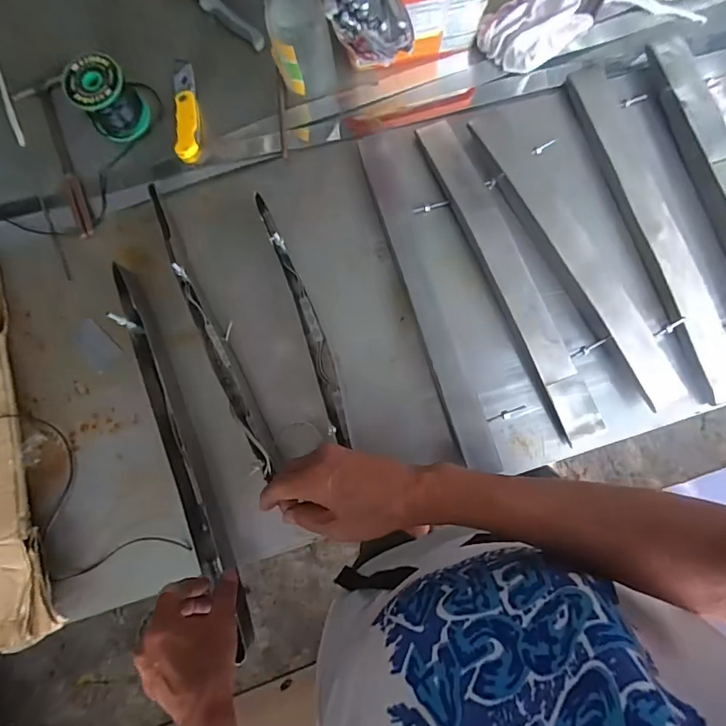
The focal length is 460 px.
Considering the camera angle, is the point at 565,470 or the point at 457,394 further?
the point at 565,470

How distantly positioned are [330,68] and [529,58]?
0.240 metres

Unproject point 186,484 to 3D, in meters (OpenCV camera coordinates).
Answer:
(-0.205, 0.141, 0.527)

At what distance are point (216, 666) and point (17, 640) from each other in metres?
0.276

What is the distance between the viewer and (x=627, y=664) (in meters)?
0.220

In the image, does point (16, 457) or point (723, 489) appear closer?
point (16, 457)

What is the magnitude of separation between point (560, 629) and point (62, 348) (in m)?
0.601

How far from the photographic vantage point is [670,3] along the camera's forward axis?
0.590 meters

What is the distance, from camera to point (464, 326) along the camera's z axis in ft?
1.863

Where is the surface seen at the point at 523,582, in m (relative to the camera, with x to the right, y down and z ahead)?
(0.111, 0.151, 0.313)

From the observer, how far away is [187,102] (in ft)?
1.904

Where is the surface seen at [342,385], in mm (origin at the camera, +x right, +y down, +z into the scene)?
(-25, 28, 569)

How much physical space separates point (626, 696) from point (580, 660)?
0.041 meters

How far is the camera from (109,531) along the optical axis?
0.546 meters

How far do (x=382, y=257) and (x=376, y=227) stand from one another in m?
0.038

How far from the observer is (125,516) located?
548mm

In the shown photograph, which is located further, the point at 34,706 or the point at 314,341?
the point at 34,706

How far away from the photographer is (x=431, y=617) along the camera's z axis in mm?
320

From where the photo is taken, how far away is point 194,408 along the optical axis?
0.573 m

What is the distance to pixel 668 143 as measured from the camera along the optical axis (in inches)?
22.33

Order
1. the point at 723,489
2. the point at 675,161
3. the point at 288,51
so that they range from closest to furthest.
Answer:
the point at 288,51, the point at 675,161, the point at 723,489

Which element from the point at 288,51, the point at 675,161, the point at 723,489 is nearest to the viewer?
the point at 288,51

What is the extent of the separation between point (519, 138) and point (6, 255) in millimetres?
652
